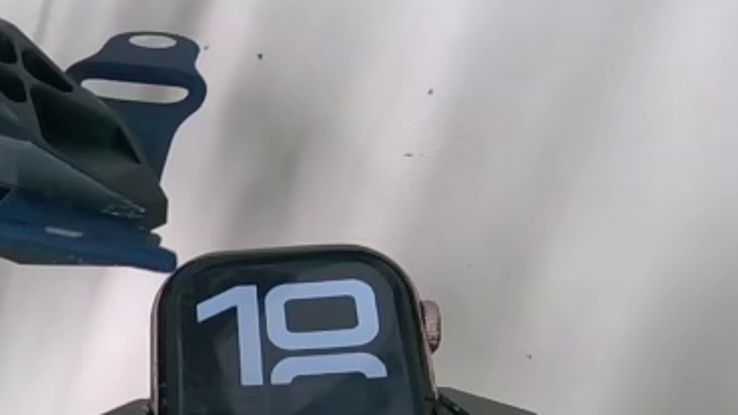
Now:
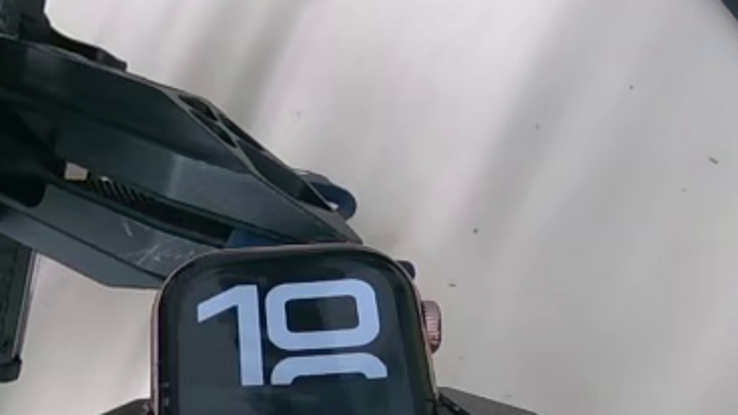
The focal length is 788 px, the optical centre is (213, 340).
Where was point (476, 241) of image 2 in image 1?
[429, 102]
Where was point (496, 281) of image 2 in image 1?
[451, 143]
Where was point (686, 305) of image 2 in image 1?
[654, 140]
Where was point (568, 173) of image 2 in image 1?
[523, 11]
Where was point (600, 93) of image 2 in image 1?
out of view
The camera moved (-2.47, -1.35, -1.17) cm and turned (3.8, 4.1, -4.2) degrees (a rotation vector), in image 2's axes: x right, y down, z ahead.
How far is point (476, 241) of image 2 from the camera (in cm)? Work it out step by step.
Match in image 1: (429, 102)
Lens distortion: small
With the camera's turn undone = (429, 102) rotated by (-3.8, -4.1, 4.2) degrees = (381, 175)
Parallax in x = 381 - 476 = -95 px
Pixels from centre = 381 - 213 = 168 px
Depth = (focal length * move right - pixels from centre * move ahead) / parallax = (788 * (-2.47) - 168 * (-1.17)) / (-95) = (-1946.36 - (-196.56)) / (-95) = -1749.8 / (-95) = 18.4 cm
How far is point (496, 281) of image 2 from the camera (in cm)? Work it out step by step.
Match in image 1: (451, 143)
Lens distortion: small
With the camera's turn undone = (451, 143) rotated by (-3.8, -4.1, 4.2) degrees = (399, 216)
Parallax in x = 399 - 496 = -97 px
Pixels from centre = 399 - 213 = 186 px
Depth = (focal length * move right - pixels from centre * move ahead) / parallax = (788 * (-2.47) - 186 * (-1.17)) / (-97) = (-1946.36 - (-217.62)) / (-97) = -1728.74 / (-97) = 17.8 cm
